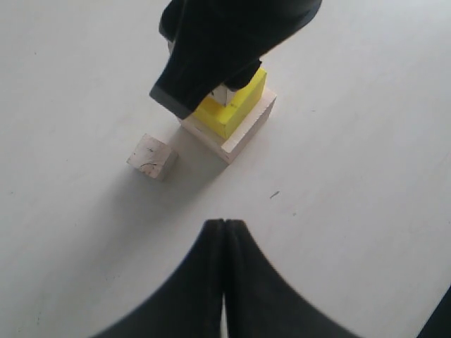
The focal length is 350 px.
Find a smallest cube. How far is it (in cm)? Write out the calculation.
Pixel: (152, 158)
Edge pixels: (143, 172), (162, 143)
Size in the image = sqrt((162 - 143)^2 + (172 - 143)^2) = 35 px
Actual size ≈ 3.9 cm
Distance from the camera = focal length * actual size / size in the image = 350 * 3.9 / 35 = 39.0 cm
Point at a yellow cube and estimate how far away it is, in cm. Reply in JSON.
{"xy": [221, 119], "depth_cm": 28.8}
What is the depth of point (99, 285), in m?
0.403
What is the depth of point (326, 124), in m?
0.429
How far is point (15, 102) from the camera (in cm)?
44.4
